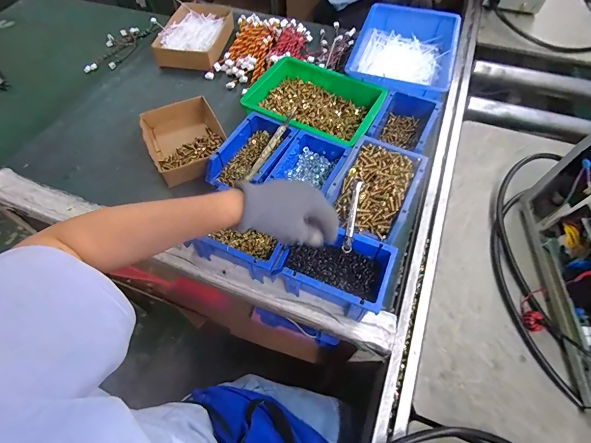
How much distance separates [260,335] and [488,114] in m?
0.76

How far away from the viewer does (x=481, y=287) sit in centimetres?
50.8

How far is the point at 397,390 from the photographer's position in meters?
0.45

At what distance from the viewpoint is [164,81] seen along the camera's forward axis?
76.0 cm

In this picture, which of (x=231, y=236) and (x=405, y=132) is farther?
(x=405, y=132)

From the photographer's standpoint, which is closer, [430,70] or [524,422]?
[524,422]

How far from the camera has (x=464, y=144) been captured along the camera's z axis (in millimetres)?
660

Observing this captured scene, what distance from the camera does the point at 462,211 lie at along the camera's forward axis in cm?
58.5

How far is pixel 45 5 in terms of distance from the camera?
1020 millimetres

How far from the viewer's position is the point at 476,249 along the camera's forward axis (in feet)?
1.79

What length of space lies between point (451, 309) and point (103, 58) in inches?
42.16

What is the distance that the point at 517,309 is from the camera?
48.7 cm

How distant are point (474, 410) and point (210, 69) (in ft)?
2.73

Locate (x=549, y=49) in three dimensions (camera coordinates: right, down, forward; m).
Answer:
(0.673, -0.455, 0.835)

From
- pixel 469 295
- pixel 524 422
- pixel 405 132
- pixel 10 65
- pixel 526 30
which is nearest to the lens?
pixel 524 422

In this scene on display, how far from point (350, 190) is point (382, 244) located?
0.11m

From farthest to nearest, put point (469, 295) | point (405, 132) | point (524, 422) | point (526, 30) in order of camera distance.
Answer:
1. point (526, 30)
2. point (405, 132)
3. point (469, 295)
4. point (524, 422)

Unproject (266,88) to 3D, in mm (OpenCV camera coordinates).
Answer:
(-60, -275, 655)

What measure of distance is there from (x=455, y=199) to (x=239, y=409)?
514mm

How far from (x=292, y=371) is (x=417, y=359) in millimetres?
678

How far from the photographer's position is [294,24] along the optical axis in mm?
832

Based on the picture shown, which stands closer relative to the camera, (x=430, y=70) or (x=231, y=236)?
(x=231, y=236)

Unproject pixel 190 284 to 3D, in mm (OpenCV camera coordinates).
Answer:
(-292, 176, 878)
